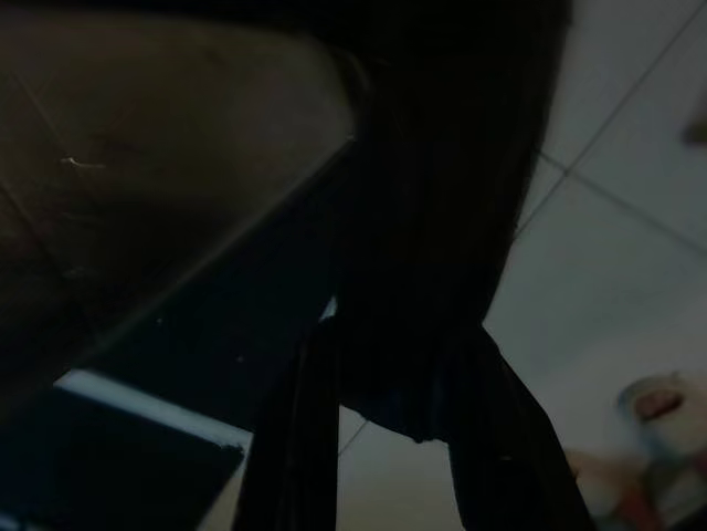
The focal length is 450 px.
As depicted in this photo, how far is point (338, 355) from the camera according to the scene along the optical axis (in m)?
0.093

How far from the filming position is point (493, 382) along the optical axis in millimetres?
85

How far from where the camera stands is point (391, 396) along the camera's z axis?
0.329ft

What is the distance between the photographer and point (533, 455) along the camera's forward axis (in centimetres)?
7.1

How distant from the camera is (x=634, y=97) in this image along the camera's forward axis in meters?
0.547

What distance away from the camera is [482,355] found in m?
0.090
